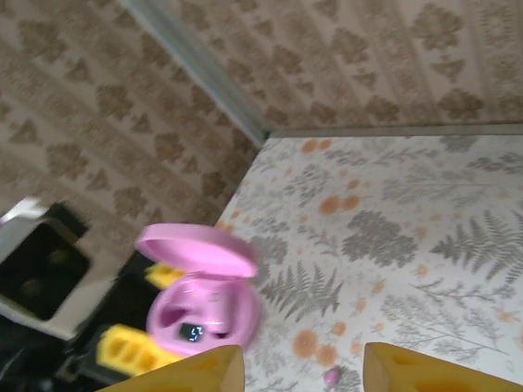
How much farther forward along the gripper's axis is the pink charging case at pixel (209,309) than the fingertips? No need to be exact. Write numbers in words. six centimetres
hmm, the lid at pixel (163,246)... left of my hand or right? left
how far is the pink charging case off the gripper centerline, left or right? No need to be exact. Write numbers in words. left: four centimetres
